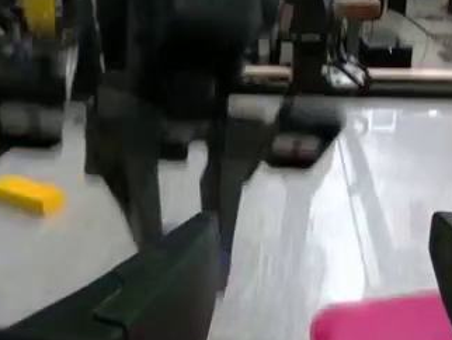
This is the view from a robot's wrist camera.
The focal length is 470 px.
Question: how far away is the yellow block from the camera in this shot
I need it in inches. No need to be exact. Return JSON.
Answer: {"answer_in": 17}

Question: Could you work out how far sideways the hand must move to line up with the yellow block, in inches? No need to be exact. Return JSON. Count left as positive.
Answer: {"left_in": 9}

